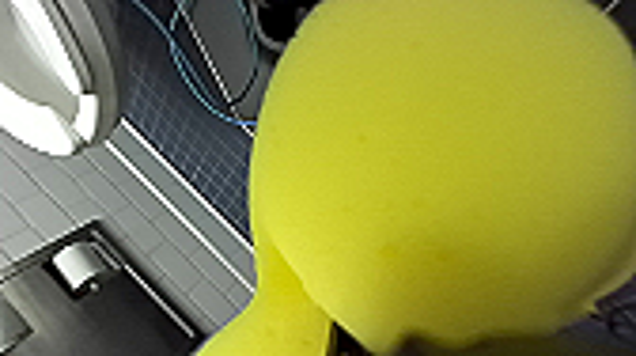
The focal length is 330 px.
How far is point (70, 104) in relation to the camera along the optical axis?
1.966 feet

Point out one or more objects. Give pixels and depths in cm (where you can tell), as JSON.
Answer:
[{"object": "yellow-green sponge", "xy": [437, 172]}, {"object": "paper roll holder", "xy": [77, 267], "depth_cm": 80.0}, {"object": "blue cable", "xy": [198, 96]}]

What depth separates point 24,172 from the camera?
2.958 ft

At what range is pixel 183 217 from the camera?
1.005 m

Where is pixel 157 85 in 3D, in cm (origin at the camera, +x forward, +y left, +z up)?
(92.0, 42.4, 26.8)

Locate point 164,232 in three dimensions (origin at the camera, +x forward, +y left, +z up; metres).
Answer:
(0.959, 0.419, -0.151)

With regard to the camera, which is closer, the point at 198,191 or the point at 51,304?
the point at 51,304

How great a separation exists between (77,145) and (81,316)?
46.1 cm

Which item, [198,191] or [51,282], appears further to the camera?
[198,191]

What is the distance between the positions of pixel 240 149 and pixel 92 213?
45.2 centimetres

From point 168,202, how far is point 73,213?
24.1 centimetres

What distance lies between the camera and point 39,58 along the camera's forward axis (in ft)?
2.180

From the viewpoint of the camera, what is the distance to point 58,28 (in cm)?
44.5

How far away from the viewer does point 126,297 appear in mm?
835

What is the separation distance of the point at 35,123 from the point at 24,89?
0.082 metres

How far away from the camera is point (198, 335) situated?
849 mm

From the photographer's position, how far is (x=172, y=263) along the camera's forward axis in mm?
921
